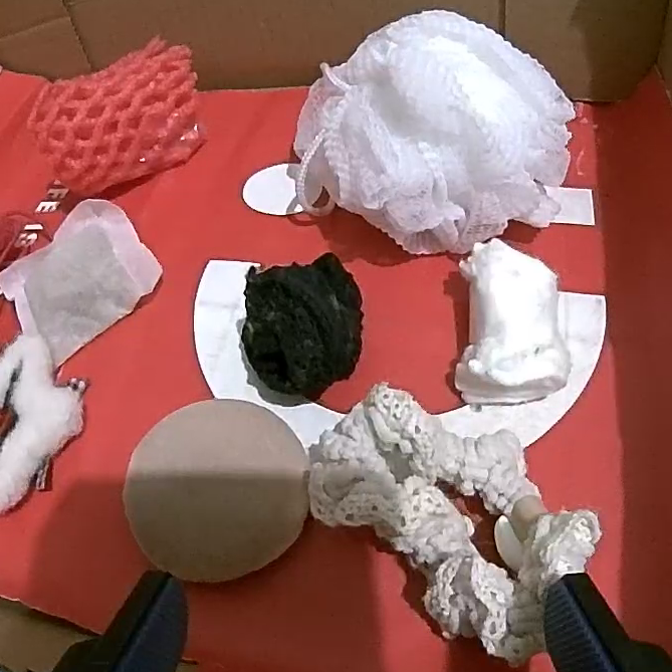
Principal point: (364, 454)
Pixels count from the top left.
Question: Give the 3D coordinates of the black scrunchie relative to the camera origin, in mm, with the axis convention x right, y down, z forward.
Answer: (-15, -28, 160)

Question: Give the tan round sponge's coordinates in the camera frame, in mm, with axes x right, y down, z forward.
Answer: (-40, 20, 164)

